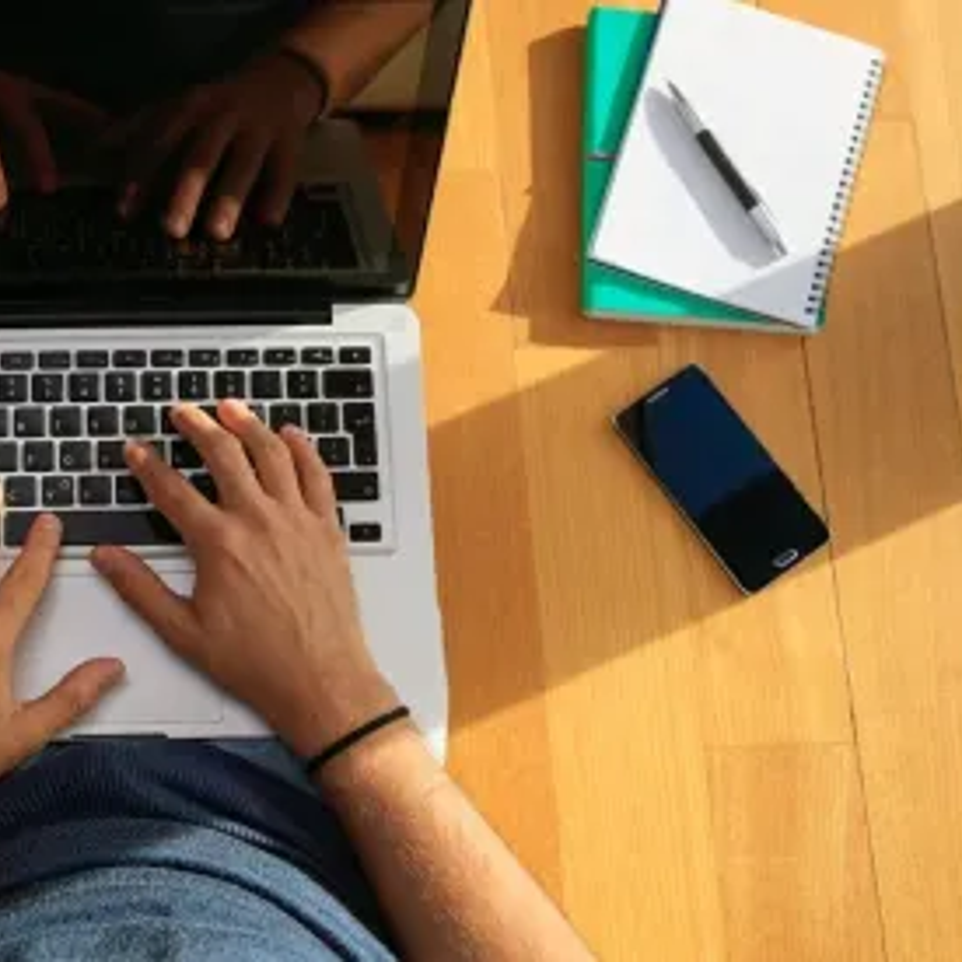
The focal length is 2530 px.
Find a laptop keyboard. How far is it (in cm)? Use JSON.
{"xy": [89, 432], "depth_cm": 136.5}
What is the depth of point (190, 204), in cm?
131.2
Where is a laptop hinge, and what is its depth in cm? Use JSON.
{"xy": [106, 316], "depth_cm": 137.4}
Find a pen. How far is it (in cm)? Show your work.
Pixel: (729, 173)
Opposite edges: (669, 82), (785, 253)
Apparent size = √((785 − 669)² + (253 − 82)²) = 207 px
True size ≈ 11.9 cm
Depth = focal length × true size ÷ apparent size = 2530 × 11.9 ÷ 207 = 145.4 cm
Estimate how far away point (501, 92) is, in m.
1.50
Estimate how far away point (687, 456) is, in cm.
143.2
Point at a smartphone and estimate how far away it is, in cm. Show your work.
Pixel: (722, 481)
Opposite edges: (652, 390), (792, 568)
Apparent size = √((792 − 652)² + (568 − 390)²) = 226 px
True size ≈ 12.8 cm
Depth = focal length × true size ÷ apparent size = 2530 × 12.8 ÷ 226 = 143.3 cm
